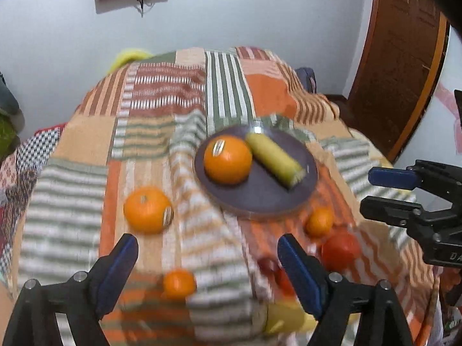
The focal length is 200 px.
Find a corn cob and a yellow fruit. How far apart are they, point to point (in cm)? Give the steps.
Corn cob: at (275, 159), depth ≈ 27.4 cm
Yellow fruit: at (285, 319), depth ≈ 13.3 cm
Difference in the image plane ≈ 15.6 cm
Depth difference = 27.4 - 13.3 = 14.1 cm
Total distance = √(difference in the image plane² + depth difference²) = √(15.6² + 14.1²) = 21.0 cm
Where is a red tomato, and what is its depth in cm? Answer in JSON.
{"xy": [340, 250], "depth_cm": 16.7}
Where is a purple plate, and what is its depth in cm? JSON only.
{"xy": [272, 197], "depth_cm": 26.2}
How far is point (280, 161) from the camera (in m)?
0.27
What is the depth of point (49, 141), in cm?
53.4
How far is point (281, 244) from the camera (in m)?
0.11
